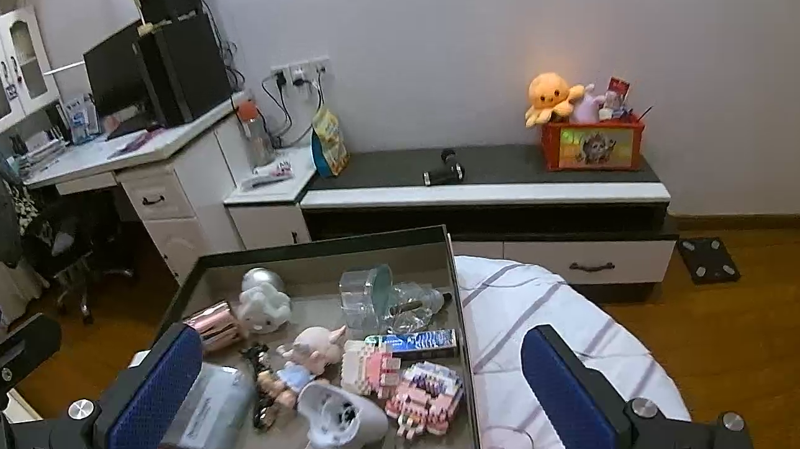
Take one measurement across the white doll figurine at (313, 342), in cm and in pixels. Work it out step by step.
Real span ≈ 3.5 cm
Opposite edges: (304, 329), (328, 364)
Span in pixels = √((328 − 304)² + (364 − 329)²) = 42 px
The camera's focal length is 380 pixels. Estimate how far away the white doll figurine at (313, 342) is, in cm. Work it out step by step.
Distance from the camera = focal length × real span ÷ span in pixels = 380 × 3.5 ÷ 42 = 31.7 cm
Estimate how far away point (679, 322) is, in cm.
89.5
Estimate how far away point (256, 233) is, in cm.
136.7
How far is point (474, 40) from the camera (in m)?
1.132
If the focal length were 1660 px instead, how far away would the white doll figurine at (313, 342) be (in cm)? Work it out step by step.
Distance from the camera = focal length × real span ÷ span in pixels = 1660 × 3.5 ÷ 42 = 138.3 cm
